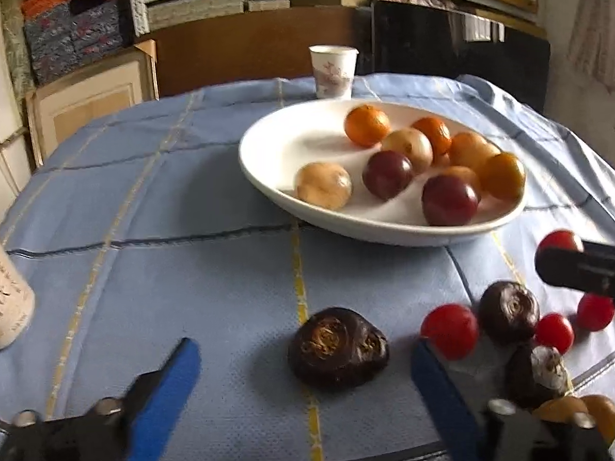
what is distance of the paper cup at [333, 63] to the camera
40.3 centimetres
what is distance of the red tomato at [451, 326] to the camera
14.3 centimetres
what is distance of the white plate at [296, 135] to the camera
31.7 centimetres
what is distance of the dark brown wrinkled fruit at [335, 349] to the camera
14.4 centimetres
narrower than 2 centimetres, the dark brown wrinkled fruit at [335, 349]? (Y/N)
N
